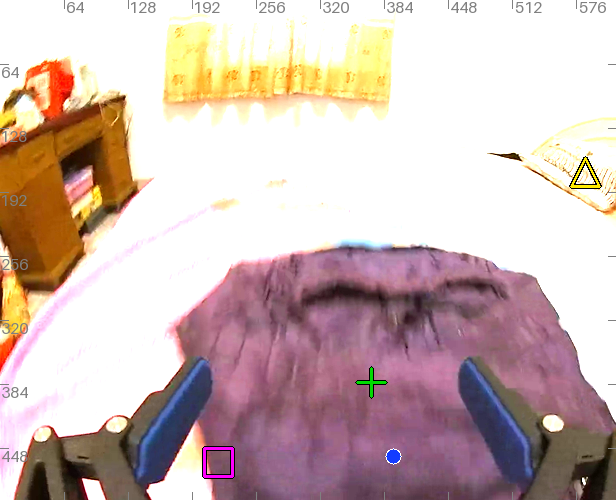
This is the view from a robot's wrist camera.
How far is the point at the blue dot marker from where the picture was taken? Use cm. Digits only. 18.7
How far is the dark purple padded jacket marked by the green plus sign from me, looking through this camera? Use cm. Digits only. 25.0
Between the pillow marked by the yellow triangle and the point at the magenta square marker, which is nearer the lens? point at the magenta square marker
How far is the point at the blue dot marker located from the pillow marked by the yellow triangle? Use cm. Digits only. 151.0
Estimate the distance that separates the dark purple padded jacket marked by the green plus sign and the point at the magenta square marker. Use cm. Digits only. 14.9
